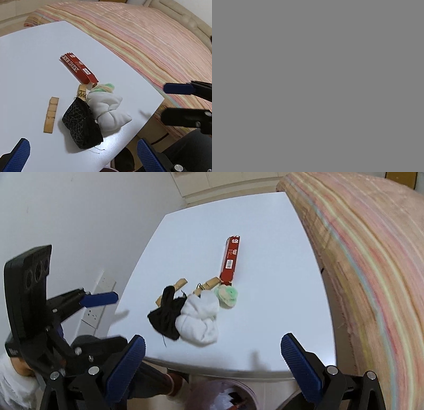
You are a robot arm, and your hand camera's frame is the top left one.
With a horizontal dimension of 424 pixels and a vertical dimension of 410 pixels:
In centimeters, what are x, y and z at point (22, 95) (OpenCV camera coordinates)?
(-12.8, 1.2, 17.4)

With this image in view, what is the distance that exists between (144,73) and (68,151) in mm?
437

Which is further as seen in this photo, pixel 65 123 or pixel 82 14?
pixel 82 14

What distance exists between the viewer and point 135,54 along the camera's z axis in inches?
22.15

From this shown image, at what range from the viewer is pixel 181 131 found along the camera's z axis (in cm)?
43.2

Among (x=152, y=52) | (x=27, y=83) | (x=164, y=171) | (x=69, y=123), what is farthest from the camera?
(x=152, y=52)

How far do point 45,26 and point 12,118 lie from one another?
0.994 feet

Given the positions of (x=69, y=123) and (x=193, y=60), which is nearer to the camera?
(x=69, y=123)

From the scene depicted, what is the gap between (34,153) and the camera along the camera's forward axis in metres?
0.13

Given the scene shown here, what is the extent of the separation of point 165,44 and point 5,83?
87.0 cm

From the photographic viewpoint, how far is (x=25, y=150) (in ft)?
0.27

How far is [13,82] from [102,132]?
0.17 meters

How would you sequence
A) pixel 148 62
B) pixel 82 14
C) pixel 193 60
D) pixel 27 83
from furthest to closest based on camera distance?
pixel 193 60
pixel 82 14
pixel 148 62
pixel 27 83

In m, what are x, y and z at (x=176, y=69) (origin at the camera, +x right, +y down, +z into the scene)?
(0.365, -0.095, 0.606)

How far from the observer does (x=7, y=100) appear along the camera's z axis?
0.522 feet

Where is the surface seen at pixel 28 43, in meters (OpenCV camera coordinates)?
(-0.178, -0.110, 0.266)

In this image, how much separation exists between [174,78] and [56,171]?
1.879 feet

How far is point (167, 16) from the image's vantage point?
174.6 centimetres

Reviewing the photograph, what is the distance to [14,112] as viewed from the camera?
5.96 inches

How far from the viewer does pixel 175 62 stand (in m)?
0.65

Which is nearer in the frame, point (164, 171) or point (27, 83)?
point (164, 171)

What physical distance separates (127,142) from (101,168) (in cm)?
5.7

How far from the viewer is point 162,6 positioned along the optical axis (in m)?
1.85
